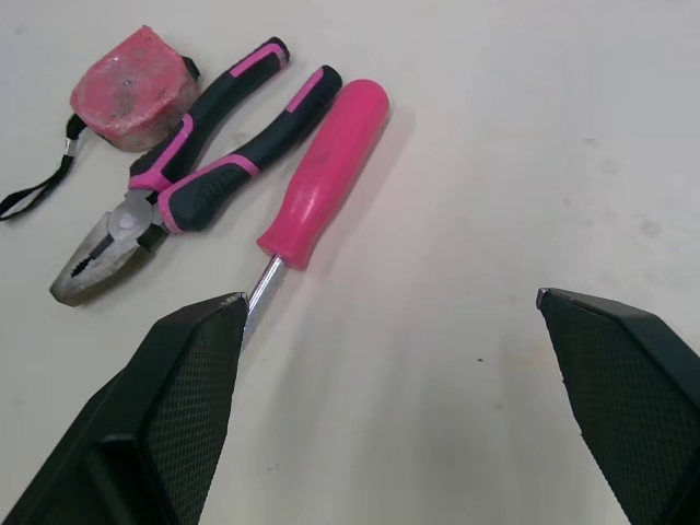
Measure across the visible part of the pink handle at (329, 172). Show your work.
True size: about 2.1 cm
Edges: (304, 158), (351, 185)
Size in pixels = sqrt((351 - 304)^2 + (185 - 158)^2) = 54 px
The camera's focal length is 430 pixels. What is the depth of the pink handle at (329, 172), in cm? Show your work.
Distance from the camera = focal length * true size / size in pixels = 430 * 2.1 / 54 = 16.7 cm
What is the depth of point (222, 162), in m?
0.179
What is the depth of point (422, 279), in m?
0.155
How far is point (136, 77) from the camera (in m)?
0.209
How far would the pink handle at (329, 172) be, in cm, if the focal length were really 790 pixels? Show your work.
Distance from the camera = focal length * true size / size in pixels = 790 * 2.1 / 54 = 30.7 cm
